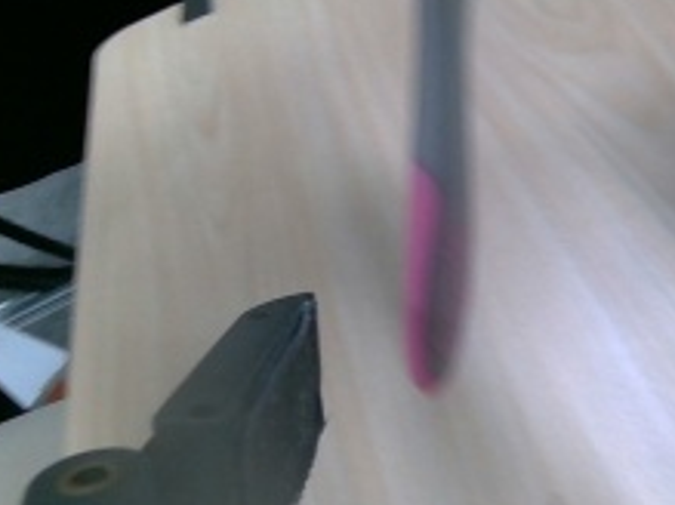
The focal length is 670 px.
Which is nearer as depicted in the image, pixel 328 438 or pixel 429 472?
pixel 429 472

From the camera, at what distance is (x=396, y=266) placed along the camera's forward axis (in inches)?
9.68

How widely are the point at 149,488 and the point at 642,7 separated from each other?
0.297m

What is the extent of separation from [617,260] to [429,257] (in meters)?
0.067

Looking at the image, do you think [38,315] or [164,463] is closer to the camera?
[164,463]

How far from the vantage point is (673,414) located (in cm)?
16.7

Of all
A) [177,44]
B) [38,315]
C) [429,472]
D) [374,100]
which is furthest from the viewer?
[38,315]

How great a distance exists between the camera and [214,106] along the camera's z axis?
14.89 inches

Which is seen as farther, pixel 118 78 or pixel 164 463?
pixel 118 78

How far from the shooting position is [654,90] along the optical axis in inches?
9.79

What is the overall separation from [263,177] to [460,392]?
6.11 inches

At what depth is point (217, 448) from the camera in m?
0.070

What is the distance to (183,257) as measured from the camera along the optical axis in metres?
0.301

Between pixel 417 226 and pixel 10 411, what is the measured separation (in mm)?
424

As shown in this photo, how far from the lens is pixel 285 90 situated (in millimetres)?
359

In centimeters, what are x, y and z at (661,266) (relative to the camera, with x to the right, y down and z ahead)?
(10.2, 0.4, 19.8)

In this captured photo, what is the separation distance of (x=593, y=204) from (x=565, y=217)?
0.011m

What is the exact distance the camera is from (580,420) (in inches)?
6.98

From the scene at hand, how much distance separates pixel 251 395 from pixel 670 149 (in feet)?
0.671

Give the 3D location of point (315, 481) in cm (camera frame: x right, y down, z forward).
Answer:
(-0.6, 6.9, 20.2)

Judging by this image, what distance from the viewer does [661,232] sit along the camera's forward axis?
0.675ft

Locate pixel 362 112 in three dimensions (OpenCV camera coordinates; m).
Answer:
(0.013, -0.065, 0.319)

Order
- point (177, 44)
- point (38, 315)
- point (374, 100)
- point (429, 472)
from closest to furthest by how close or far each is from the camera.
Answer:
point (429, 472)
point (374, 100)
point (177, 44)
point (38, 315)
